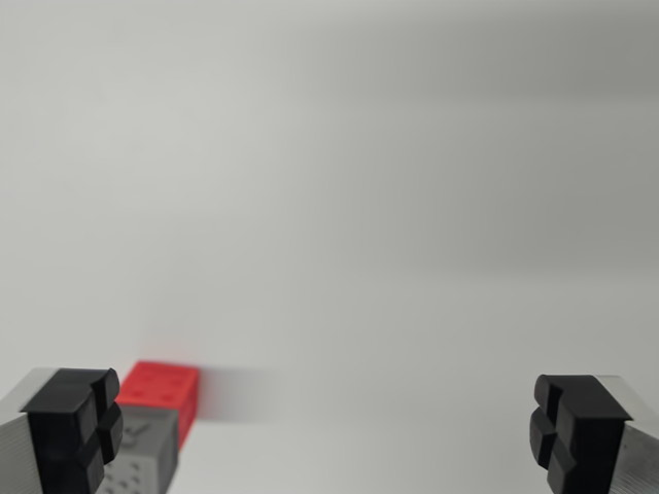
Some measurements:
Which one's nearer, the grey cube at 140,463 or the red cube at 160,390? Tell me briefly.
The grey cube is in front.

Could you estimate how far the surface at 319,178 is from the camera? Tell me briefly.
Estimated at 40.4 centimetres.

Of the surface at 353,455 and the pale table at 392,206, which one is farther from the camera? Tell me briefly.
The surface at 353,455 sits farther back.

